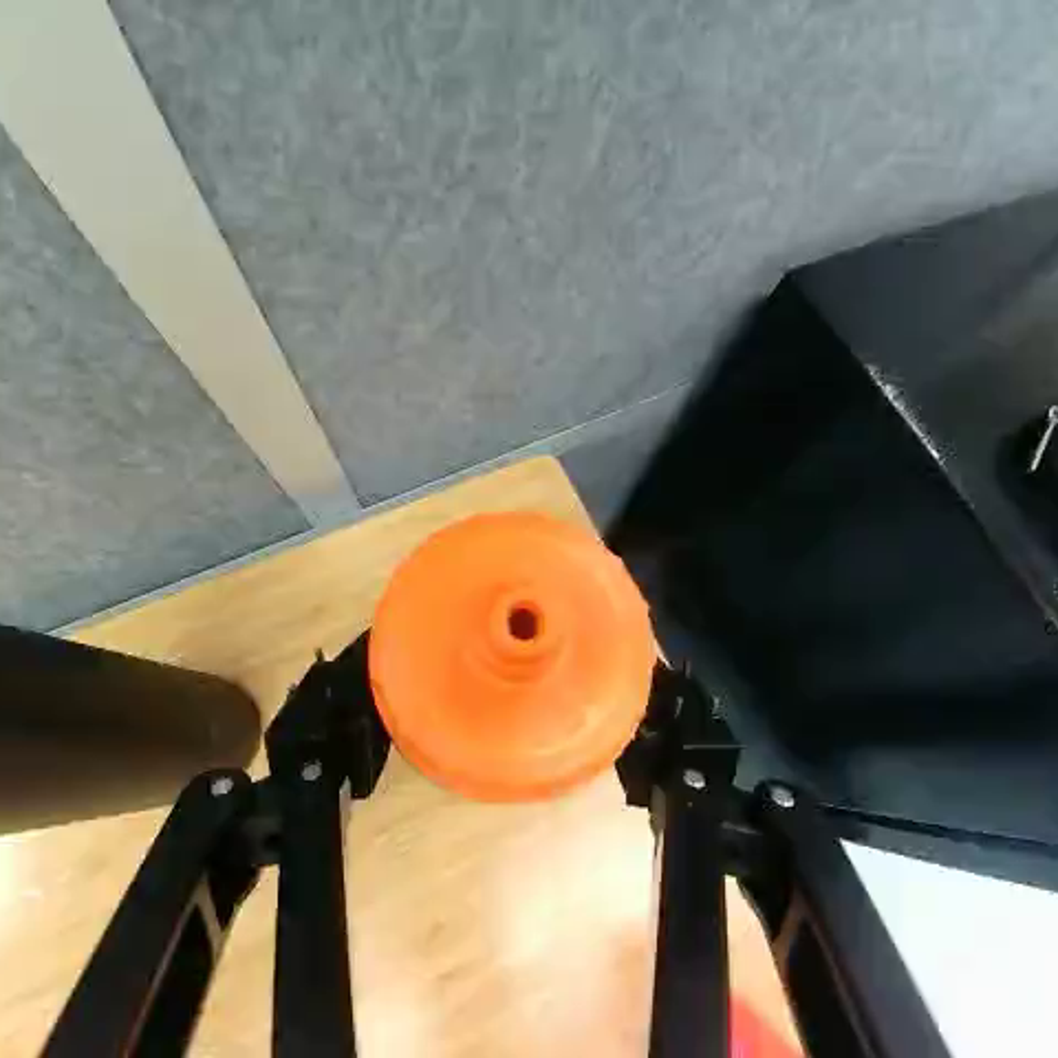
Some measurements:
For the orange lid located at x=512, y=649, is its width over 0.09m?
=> Nope.
